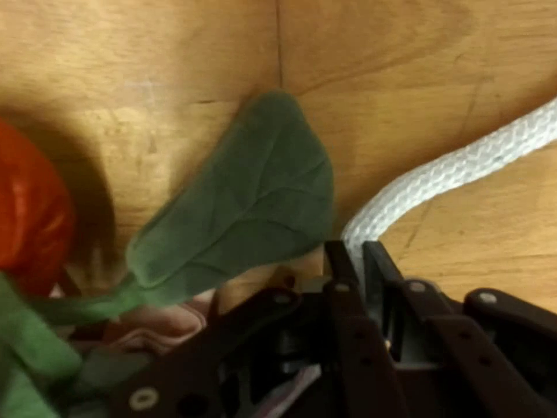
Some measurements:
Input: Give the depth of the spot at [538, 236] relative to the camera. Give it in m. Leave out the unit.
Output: 0.193
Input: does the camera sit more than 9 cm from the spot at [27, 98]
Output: yes
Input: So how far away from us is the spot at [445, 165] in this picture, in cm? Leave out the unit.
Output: 17.0
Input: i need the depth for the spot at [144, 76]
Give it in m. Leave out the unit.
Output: 0.154
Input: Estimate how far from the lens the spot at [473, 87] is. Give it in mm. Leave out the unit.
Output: 168
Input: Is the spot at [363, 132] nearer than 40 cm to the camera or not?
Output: yes
